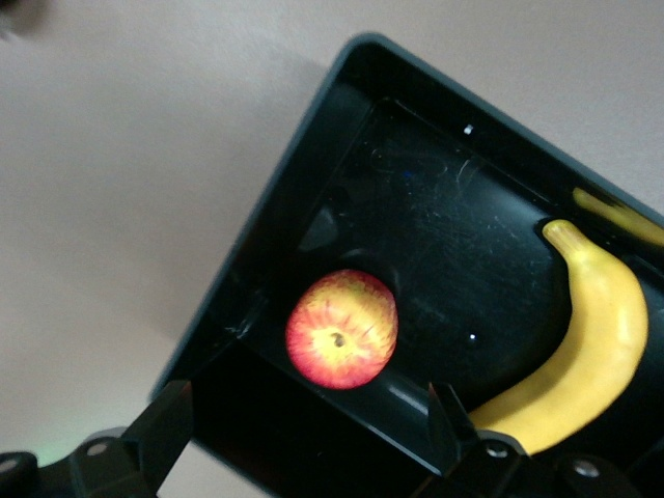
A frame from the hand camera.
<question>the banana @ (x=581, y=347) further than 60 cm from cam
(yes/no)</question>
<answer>no</answer>
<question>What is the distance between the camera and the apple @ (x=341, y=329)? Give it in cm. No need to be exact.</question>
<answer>24 cm</answer>
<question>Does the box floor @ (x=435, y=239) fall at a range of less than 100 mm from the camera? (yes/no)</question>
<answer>no</answer>
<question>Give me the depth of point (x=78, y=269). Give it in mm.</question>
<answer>351 mm</answer>
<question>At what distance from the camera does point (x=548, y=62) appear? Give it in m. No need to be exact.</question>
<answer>0.25 m</answer>
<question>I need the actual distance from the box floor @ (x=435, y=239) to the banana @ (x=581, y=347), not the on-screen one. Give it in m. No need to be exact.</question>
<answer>0.11 m</answer>
